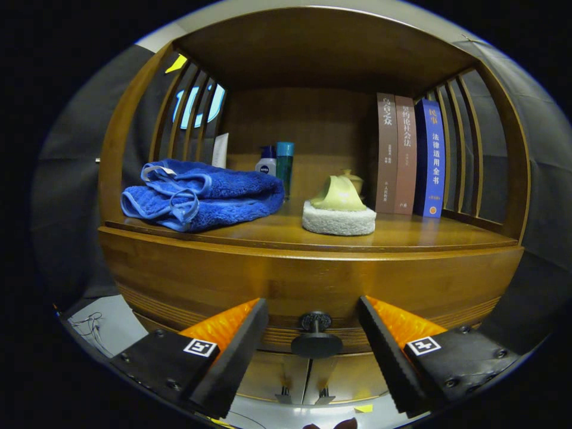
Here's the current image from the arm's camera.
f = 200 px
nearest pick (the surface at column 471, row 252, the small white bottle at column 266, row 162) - The surface at column 471, row 252.
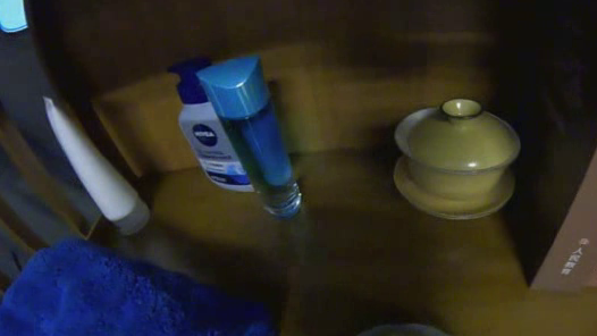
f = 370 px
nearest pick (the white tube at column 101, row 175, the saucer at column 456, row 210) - The saucer.
